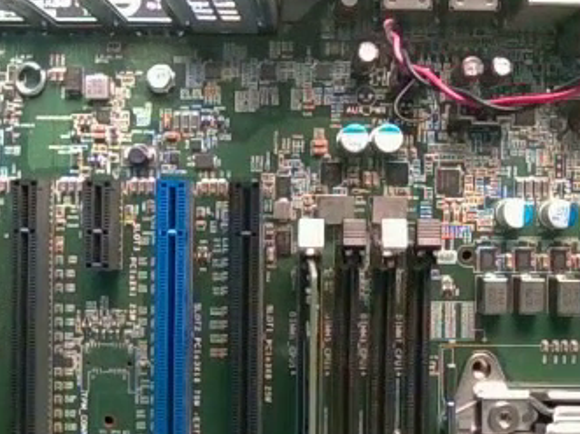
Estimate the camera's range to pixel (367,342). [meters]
0.199 meters
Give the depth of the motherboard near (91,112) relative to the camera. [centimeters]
20.1 centimeters
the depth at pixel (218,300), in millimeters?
200 millimeters
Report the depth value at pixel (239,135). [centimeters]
20.0 centimeters
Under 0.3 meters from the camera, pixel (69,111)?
Yes
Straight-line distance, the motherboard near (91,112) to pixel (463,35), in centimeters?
11.0 centimeters
